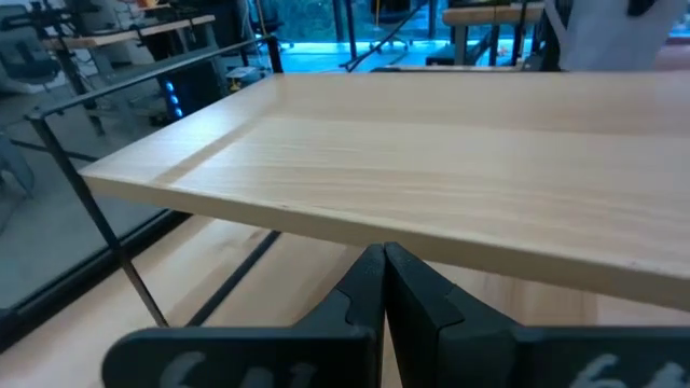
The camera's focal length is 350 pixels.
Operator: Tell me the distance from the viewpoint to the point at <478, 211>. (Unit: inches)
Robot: 4.8 in
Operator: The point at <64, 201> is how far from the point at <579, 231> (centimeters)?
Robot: 293.7 cm
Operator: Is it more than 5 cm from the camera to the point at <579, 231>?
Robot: yes
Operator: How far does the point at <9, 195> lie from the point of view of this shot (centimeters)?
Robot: 243.9 cm
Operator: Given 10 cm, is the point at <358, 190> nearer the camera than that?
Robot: no
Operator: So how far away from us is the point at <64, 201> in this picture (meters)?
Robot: 2.293 m
